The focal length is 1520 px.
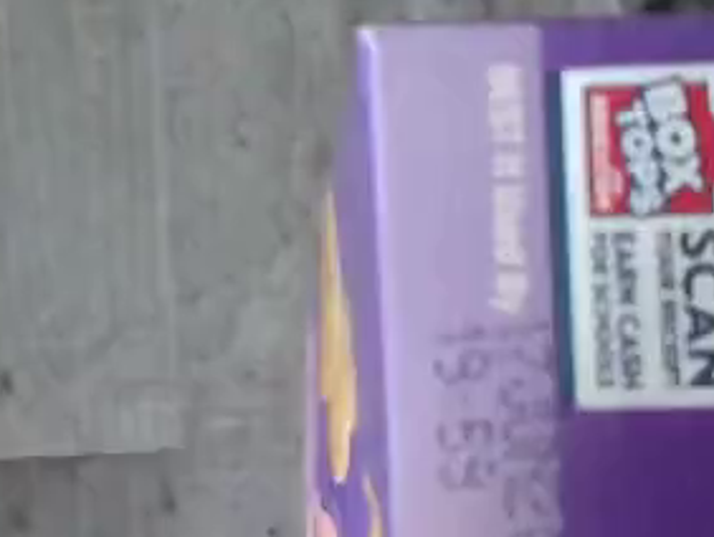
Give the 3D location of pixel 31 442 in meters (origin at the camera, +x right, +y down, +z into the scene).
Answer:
(-0.099, 0.053, 0.460)

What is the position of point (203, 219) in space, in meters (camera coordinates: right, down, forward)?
(-0.047, -0.015, 0.466)

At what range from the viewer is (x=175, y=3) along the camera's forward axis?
0.47 m

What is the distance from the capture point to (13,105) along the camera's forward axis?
0.47 m

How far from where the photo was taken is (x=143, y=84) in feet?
1.53

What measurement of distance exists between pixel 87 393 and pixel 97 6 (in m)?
0.12

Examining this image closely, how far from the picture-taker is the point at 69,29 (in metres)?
0.47

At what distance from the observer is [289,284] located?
46.7cm

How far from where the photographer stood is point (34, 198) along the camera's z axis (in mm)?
464

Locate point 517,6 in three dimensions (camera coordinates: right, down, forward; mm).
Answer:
(49, -80, 475)

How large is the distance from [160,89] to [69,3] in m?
0.04

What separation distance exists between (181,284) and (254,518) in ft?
0.24

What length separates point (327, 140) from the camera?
18.49 inches

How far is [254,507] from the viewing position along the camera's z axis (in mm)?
462

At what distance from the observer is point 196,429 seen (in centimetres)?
46.3

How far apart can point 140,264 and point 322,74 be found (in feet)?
0.27
